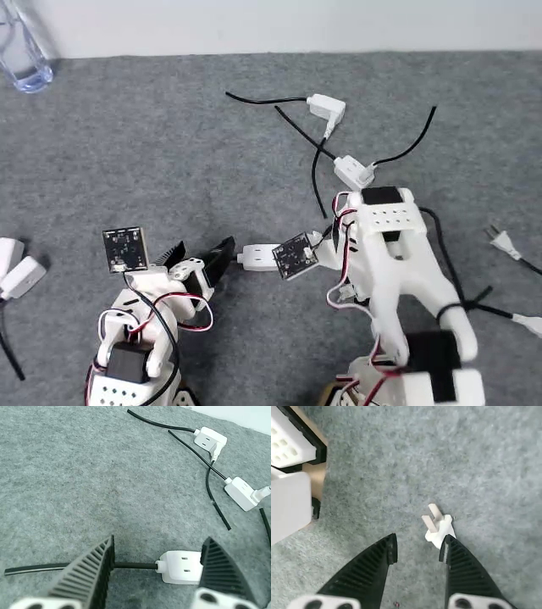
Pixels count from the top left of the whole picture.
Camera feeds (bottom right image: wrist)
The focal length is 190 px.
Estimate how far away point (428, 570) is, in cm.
17.2
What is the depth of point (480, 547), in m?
0.15
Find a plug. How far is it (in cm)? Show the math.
Location: (441, 529)
Opposite edges: (427, 528), (451, 523)
Apparent span = sqrt((451 - 427)**2 + (528 - 523)**2) = 25 px
Actual span ~ 1.9 cm
Distance from the camera = focal length * actual span / apparent span = 190 * 1.9 / 25 = 14.4 cm
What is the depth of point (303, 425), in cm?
14.8
